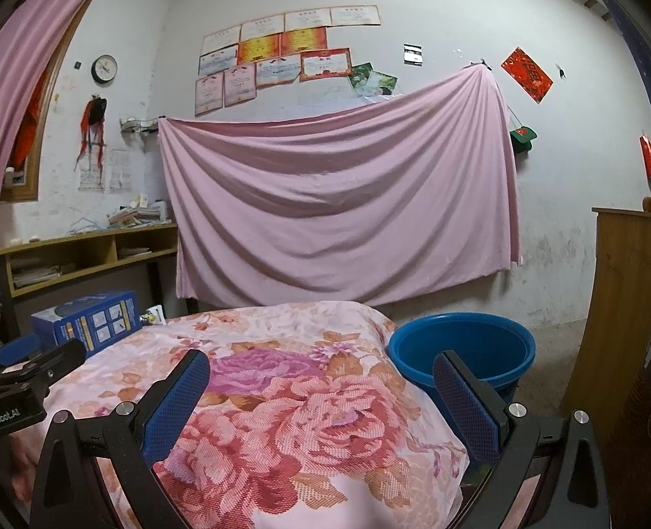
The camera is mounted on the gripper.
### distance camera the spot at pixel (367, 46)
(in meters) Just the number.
1.111

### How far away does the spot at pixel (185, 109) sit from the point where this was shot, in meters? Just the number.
1.284

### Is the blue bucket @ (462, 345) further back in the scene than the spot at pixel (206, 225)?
no

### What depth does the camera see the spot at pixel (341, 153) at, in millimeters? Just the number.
1191

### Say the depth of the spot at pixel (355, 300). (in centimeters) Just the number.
124.1

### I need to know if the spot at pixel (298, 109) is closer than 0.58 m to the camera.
no

